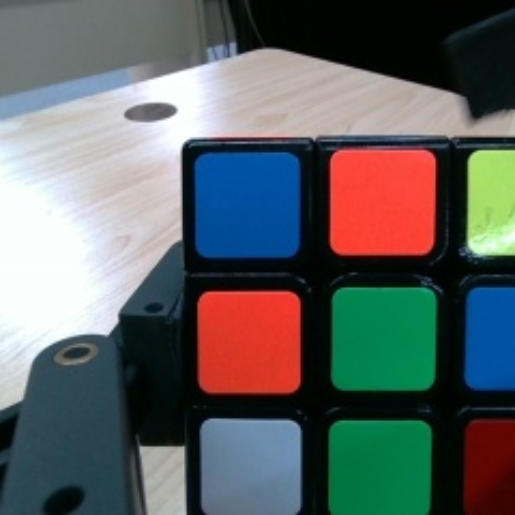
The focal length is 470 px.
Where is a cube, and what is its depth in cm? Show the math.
Position in the image: (383, 322)
Opposite edges: (331, 339), (436, 339)
Size in the image = 436 - 331 = 105 px
True size: about 1.5 cm
Depth = focal length * true size / size in the image = 470 * 1.5 / 105 = 6.7 cm
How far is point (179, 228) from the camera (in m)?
0.292
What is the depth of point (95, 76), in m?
1.590
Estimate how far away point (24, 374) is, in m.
0.203
